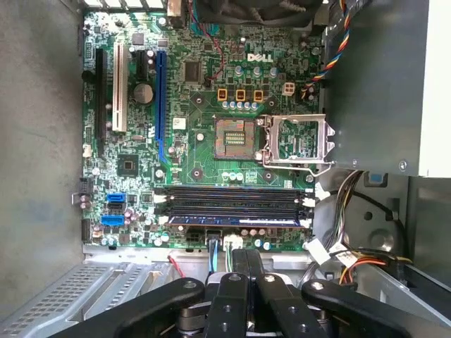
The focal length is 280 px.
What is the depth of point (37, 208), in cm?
22.7
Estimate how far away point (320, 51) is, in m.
0.29
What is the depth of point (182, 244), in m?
0.30
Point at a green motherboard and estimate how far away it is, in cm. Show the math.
Pixel: (185, 139)
Edge pixels: (196, 248), (203, 34)
Size in the image = √((203 - 196)² + (248 - 34)²) = 214 px
Real size ≈ 22.4 cm
Depth = focal length × real size / size in the image = 280 × 22.4 / 214 = 29.3 cm
